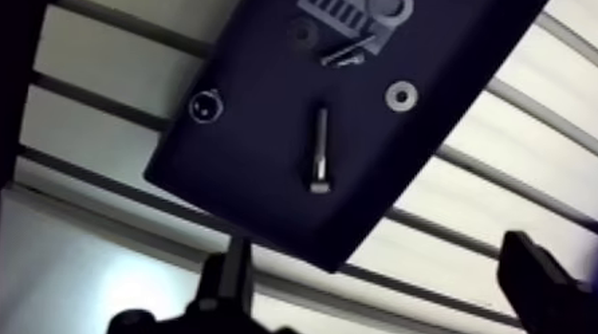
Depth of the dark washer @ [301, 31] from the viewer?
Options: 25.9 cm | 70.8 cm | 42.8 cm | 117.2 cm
25.9 cm
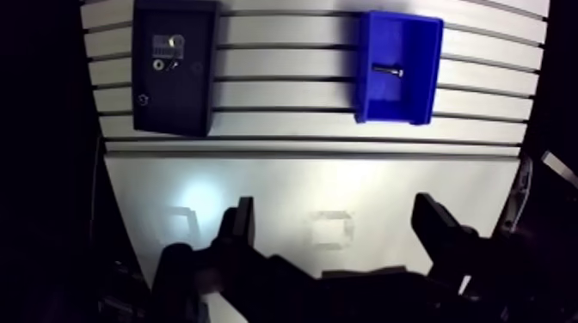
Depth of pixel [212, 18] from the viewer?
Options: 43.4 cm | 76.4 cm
43.4 cm
